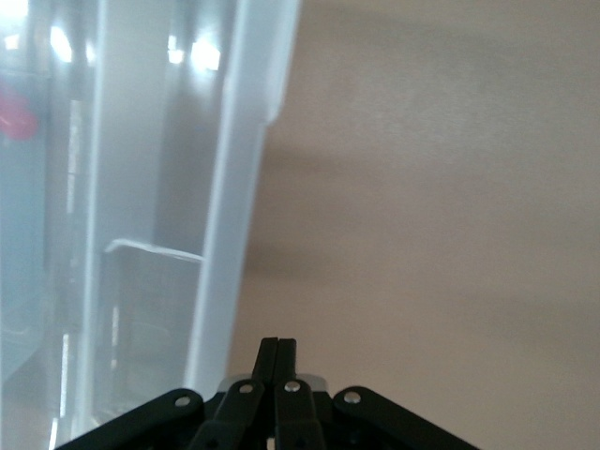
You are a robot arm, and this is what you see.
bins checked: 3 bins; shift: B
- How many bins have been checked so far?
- 3 bins have been checked so far.
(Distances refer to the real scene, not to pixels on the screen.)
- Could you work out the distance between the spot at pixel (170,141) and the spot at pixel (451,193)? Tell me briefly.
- That's roughly 22.9 cm.
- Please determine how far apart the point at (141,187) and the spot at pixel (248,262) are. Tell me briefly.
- It comes to 11.0 cm.
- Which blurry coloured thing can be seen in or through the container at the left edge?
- A pinkish-red object
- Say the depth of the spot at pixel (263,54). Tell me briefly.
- About 17.0 cm from the camera.
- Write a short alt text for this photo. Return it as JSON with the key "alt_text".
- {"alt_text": "A black gripper in front of a clear plastic container on a plain tan surface"}
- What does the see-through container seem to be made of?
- Clear plastic
